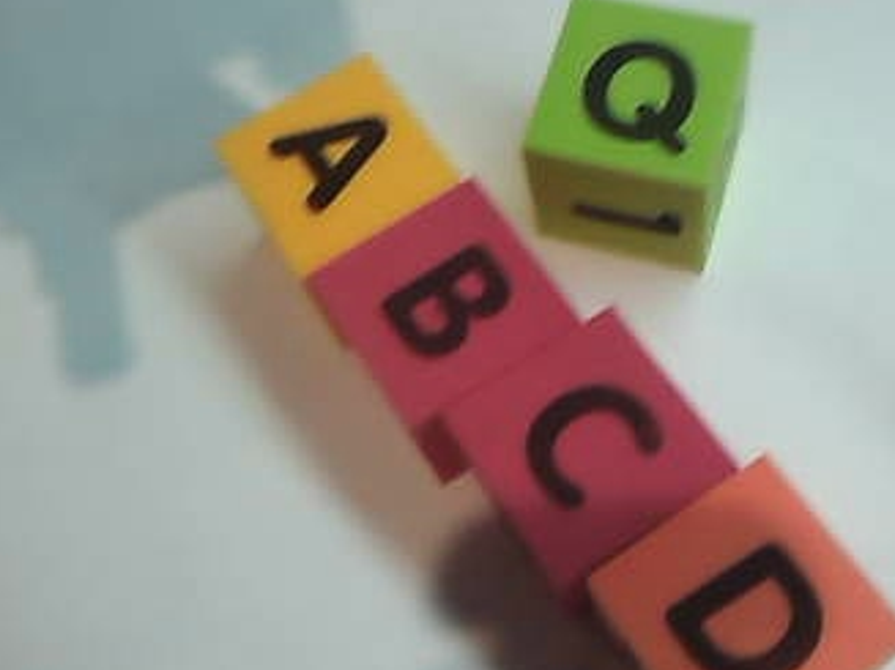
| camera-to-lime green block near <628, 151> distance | 313 millimetres |
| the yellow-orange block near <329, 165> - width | 47 millimetres |
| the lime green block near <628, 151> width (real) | 51 millimetres |
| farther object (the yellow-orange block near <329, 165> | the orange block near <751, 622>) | The yellow-orange block |
